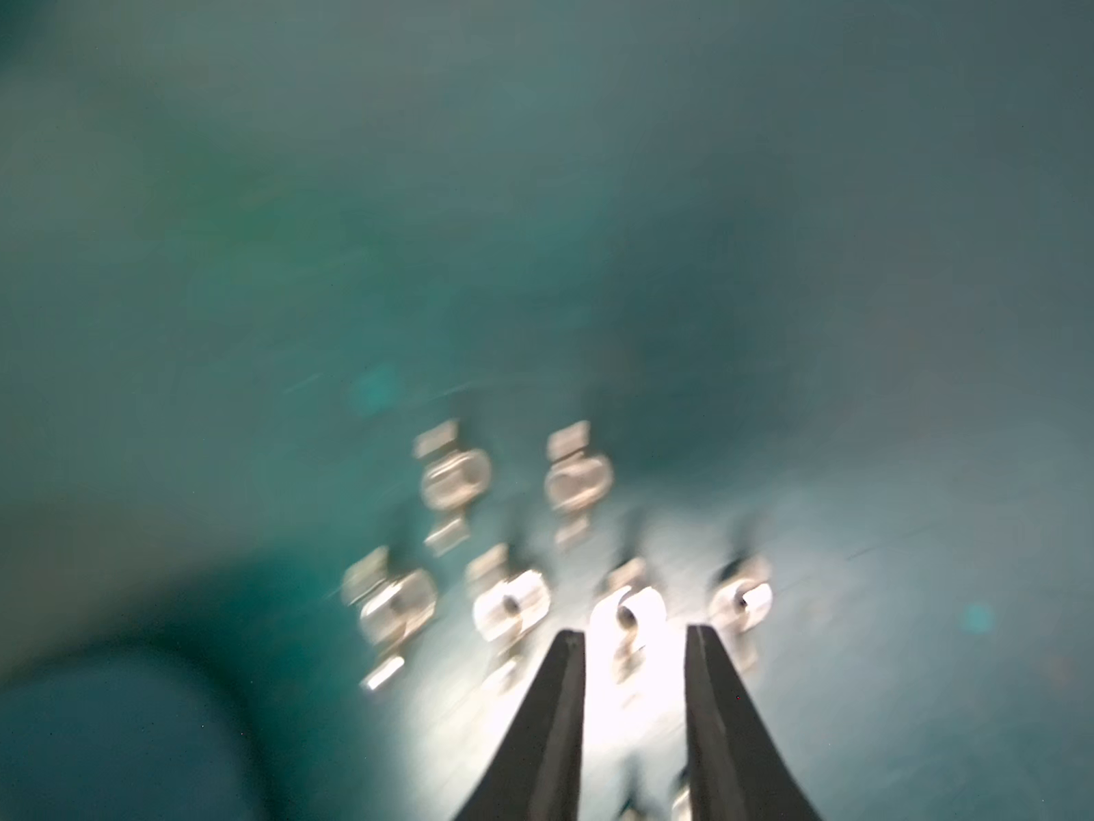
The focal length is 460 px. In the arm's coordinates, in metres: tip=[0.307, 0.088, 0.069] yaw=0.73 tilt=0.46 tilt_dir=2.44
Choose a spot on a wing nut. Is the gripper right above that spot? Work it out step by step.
Wing nut: pixel (639, 605)
Spot straight below the gripper: (617, 566)
Error right in the picture ≈ 0.007 m
Error up in the picture ≈ -0.012 m
Picture right, in the arm's axes = (cos(yaw), sin(yaw)) = (cos(0.73), sin(0.73)) = (0.745, 0.667)
Picture up, in the arm's axes = (-sin(yaw), cos(yaw)) = (-0.667, 0.745)
Move = error right × picture right + error up × picture up = 0.007 × (0.745, 0.667) + (-0.012) × (-0.667, 0.745) = (0.013, -0.004) m
New position = tip + move = (0.307, 0.088) + (0.013, -0.004) = (0.320, 0.084) m
Length of the move = √(0.013² + (-0.004)²) = 0.014 m
Lined up (within 0.02 m)? 0.014 < 0.02, so yes
